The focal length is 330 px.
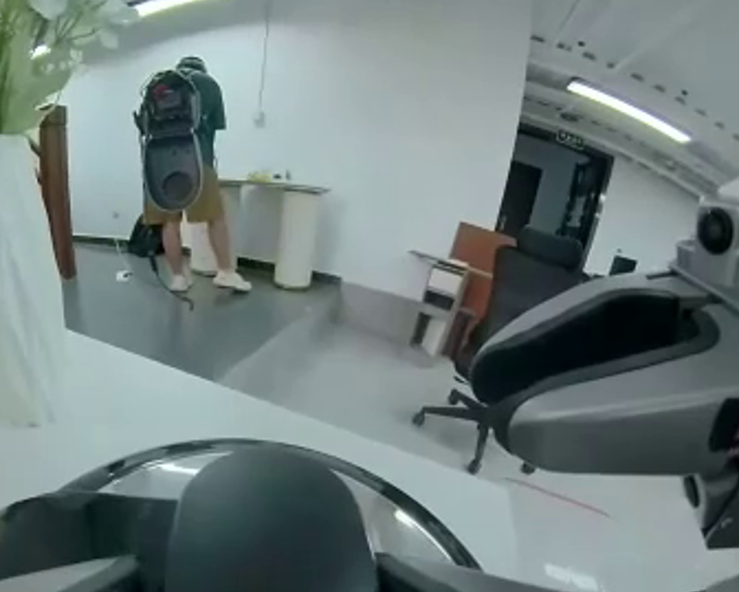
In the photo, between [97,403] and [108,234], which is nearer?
[97,403]

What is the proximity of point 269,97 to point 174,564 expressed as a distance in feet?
10.69

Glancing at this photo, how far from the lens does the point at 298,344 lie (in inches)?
78.08

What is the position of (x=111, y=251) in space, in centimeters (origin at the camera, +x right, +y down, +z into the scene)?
(-252.9, -61.4, 279.1)

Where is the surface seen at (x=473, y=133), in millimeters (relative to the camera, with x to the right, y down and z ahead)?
(803, -1208, 2590)

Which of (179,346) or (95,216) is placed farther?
(95,216)

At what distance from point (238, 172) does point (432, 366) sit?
7.467 feet

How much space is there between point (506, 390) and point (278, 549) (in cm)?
10.8

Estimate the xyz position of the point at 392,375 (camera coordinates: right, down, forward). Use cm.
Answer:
(15.8, 48.9, 212.5)

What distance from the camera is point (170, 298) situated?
6.162 feet

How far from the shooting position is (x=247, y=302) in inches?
81.01

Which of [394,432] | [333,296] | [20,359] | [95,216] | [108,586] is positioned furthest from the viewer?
[95,216]

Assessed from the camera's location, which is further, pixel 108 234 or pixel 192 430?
pixel 108 234

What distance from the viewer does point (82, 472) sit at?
142 millimetres

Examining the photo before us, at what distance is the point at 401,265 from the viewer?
283.3 cm

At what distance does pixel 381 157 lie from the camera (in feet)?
8.87

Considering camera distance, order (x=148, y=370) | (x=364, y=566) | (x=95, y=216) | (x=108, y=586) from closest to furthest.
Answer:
(x=108, y=586), (x=364, y=566), (x=148, y=370), (x=95, y=216)

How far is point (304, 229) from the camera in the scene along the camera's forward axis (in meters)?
2.48

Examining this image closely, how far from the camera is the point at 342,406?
5.450 ft

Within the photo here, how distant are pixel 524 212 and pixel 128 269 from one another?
5.44 metres

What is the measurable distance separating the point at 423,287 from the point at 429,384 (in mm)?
920

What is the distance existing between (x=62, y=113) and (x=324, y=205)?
2.08m

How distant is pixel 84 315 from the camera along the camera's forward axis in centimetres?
142.6
